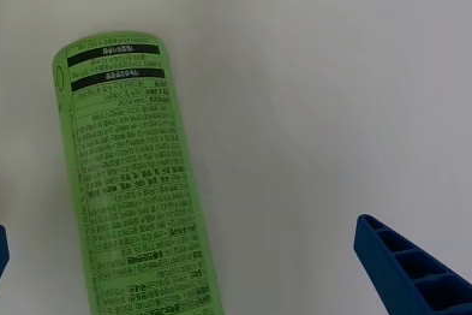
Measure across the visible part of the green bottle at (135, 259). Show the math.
True size ≈ 5.9 cm
Opposite edges: (85, 268), (209, 246)
Size in the image = √((209 − 85)² + (268 − 246)²) = 126 px
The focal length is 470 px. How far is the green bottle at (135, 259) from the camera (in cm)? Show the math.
Distance from the camera = focal length × true size / size in the image = 470 × 5.9 / 126 = 22.0 cm
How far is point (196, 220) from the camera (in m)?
0.225
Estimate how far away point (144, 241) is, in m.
0.208
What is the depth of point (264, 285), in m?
0.267
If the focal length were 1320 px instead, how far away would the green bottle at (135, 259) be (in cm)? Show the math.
Distance from the camera = focal length × true size / size in the image = 1320 × 5.9 / 126 = 61.8 cm
